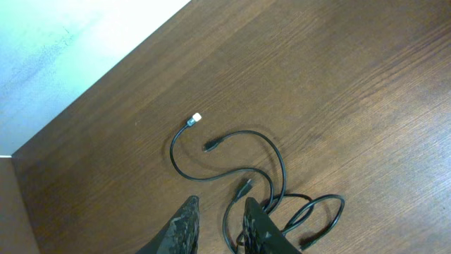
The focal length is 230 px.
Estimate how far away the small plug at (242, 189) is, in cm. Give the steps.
Actual span ~ 4.2 cm
Endpoints: (234, 198), (251, 182)
Span in the image = sqrt((251 - 234)**2 + (198 - 182)**2) = 23 px
Distance from the camera = focal length * actual span / span in the image = 230 * 4.2 / 23 = 42.0 cm
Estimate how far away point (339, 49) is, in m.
0.421
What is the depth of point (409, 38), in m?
0.391
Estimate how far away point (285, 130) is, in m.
0.425
